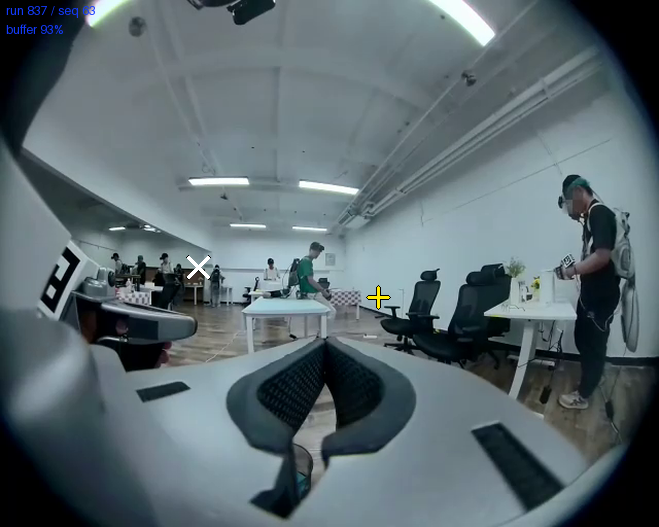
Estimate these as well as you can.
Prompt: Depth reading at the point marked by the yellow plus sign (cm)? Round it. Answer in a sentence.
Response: The point marked by the yellow plus sign is at a depth of 414 centimetres.

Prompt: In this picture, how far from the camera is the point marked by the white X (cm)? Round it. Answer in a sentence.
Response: Measured from the camera, the point marked by the white X is 496 centimetres away.

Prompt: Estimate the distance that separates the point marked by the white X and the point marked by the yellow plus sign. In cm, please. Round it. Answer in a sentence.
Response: The estimated distance from the point marked by the yellow plus sign to the point marked by the white X is 645 centimetres.

